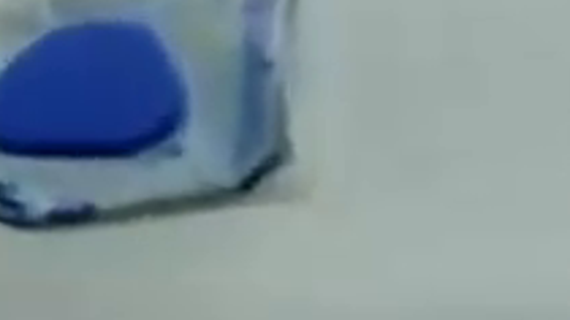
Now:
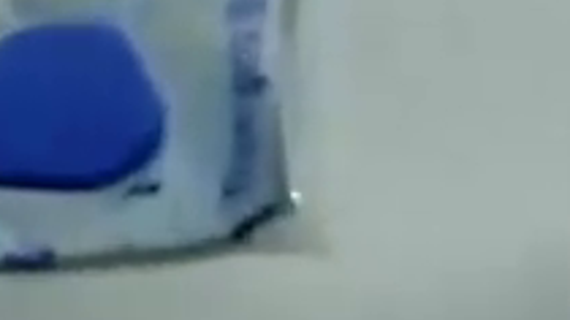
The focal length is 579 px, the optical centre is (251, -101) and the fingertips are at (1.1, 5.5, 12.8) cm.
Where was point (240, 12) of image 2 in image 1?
[251, 10]
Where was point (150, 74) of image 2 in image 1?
[176, 65]
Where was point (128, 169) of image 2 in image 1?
[155, 138]
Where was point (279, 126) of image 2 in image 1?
[283, 100]
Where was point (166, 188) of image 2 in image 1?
[188, 152]
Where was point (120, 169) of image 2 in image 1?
[148, 138]
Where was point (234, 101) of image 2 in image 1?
[246, 82]
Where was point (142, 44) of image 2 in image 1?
[169, 41]
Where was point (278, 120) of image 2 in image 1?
[281, 95]
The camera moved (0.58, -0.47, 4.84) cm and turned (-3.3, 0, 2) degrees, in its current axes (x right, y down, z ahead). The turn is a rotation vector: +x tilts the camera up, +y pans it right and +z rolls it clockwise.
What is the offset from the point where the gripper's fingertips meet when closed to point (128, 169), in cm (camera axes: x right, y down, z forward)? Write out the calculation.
Same point in image 1: (155, 138)
Lens distortion: too large to triangulate
Depth by eye ≈ 17.5 cm
Right of the camera ≈ -4.1 cm
Down from the camera ≈ 9.0 cm
Offset = (right, down, depth) - fingertips = (-4.1, 9.0, 17.5) - (1.1, 5.5, 12.8) = (-5.2, 3.5, 4.7) cm
Would closing now pinch that exact spot? no
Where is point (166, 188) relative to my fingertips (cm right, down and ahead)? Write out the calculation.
Same point in image 1: (188, 152)
Lens distortion: too large to triangulate
Depth by eye ≈ 16.6 cm
Right of the camera ≈ -2.7 cm
Down from the camera ≈ 9.2 cm
Offset = (right, down, depth) - fingertips = (-2.7, 9.2, 16.6) - (1.1, 5.5, 12.8) = (-3.8, 3.7, 3.8) cm
Would closing now pinch that exact spot? no
